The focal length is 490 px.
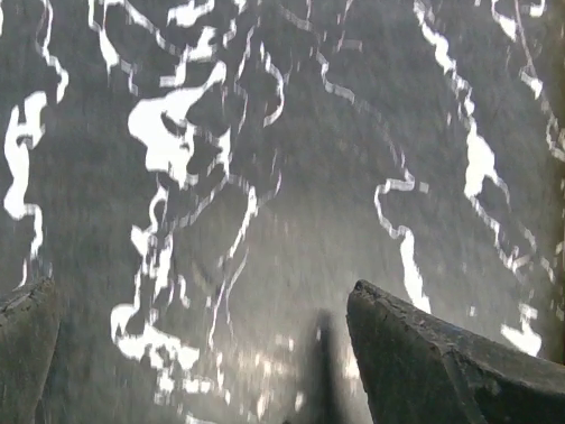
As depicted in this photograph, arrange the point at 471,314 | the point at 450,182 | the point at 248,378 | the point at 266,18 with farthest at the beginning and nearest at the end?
the point at 266,18, the point at 450,182, the point at 471,314, the point at 248,378

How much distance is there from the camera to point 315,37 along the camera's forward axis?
0.723ft

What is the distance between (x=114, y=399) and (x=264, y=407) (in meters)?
0.046

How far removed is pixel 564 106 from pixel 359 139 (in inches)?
3.77

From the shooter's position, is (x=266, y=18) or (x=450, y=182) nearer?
(x=450, y=182)

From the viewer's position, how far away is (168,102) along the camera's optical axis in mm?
191

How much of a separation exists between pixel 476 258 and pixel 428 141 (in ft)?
0.166

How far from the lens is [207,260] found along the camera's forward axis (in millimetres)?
166

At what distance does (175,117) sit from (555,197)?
0.152m

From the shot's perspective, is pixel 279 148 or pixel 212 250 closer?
pixel 212 250

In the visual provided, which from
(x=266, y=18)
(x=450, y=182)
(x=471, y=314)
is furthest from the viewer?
(x=266, y=18)

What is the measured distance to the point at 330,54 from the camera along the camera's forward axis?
21.7 cm

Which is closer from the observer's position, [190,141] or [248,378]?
[248,378]

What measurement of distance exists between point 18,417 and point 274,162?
0.401 feet

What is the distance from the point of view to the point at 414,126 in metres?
0.209

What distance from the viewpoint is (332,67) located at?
0.703 feet

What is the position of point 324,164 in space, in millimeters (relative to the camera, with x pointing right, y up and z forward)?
(15, 18, 192)

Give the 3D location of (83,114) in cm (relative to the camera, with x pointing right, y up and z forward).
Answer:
(-7.7, 3.8, 18.1)

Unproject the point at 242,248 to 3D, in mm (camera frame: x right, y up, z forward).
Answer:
(-14, -13, 171)

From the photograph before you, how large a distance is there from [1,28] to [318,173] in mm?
146

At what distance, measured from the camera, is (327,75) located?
21.2 cm

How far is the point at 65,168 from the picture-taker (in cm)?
17.0

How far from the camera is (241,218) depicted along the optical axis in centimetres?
17.6
